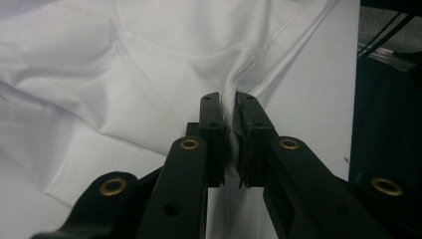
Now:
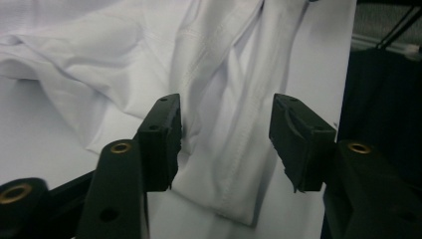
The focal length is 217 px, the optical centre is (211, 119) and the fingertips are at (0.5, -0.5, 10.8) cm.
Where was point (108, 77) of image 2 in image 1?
[76, 90]
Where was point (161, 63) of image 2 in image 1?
[142, 69]
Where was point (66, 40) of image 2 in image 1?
[14, 45]
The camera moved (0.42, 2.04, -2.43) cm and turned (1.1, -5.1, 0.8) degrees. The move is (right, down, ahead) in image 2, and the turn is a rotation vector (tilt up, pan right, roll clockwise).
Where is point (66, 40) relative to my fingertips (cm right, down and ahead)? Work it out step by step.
In image 1: (14, 45)
Lens distortion: small
With the camera's turn undone = (14, 45) rotated by (-1.1, 5.1, -0.8) degrees = (47, 57)
Shift in x = 47 - 66 = -19 px
Pixels from centre = 47 - 211 = -164 px
Depth = (focal length · move right - pixels from centre · move ahead) / shift = (217 · 0.42 - (-164) · (-2.43)) / (-19) = (91.14 - 398.52) / (-19) = -307.38 / (-19) = 16.2 cm
Right of the camera ≈ -11.0 cm
Down from the camera ≈ -6.0 cm
Offset = (right, down, depth) - fingertips = (-11.0, -6.0, 16.2) - (0.5, -0.5, 10.8) = (-11.5, -5.5, 5.4) cm
Is that point where the fingertips would close? no
